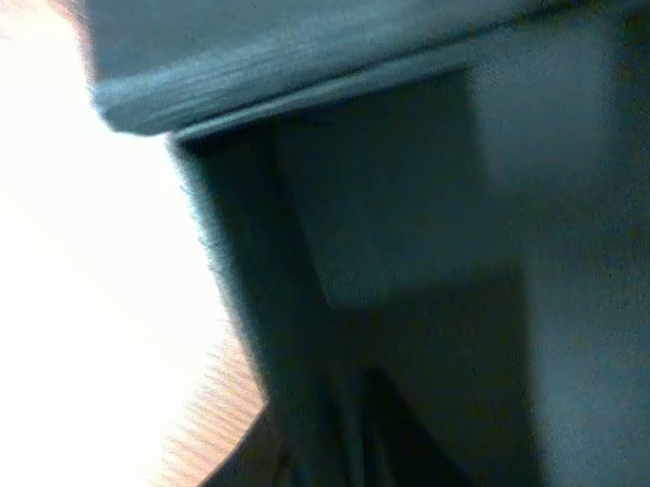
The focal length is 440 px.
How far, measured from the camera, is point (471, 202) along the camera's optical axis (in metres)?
0.13

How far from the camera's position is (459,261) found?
13.1 cm

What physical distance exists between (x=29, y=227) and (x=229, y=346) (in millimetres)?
70

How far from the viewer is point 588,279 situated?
130mm

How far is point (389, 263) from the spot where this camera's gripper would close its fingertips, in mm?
50

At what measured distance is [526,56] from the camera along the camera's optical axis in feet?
0.38

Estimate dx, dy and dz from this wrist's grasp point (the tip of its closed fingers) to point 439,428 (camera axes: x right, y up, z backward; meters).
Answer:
(0.037, -0.027, -0.051)

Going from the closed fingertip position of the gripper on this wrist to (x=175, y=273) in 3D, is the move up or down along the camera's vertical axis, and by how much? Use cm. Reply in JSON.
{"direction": "up", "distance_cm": 2.5}

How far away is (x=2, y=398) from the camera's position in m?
0.15

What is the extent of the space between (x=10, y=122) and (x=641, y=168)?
17.8 cm

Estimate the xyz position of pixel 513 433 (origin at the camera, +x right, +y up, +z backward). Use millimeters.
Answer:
(63, -63, -145)

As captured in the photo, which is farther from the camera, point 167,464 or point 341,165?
point 167,464

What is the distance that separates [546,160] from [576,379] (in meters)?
0.07

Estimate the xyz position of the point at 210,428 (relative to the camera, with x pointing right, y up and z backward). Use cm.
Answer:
(-3.9, -6.4, -15.2)

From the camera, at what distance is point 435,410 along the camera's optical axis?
14.4 cm

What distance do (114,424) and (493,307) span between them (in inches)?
5.24

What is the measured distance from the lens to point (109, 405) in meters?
0.15

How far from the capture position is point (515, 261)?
13.0 cm

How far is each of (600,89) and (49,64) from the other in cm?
14.9

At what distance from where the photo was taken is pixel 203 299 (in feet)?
0.45

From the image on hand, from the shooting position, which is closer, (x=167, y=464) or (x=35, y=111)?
(x=35, y=111)

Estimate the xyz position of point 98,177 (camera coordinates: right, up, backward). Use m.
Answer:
(-0.065, 0.019, -0.127)

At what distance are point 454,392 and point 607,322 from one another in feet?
0.17

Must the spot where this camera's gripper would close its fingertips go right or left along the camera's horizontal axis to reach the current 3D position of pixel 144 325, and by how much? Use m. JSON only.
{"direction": "left", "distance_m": 0.059}

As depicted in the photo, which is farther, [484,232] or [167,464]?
[167,464]
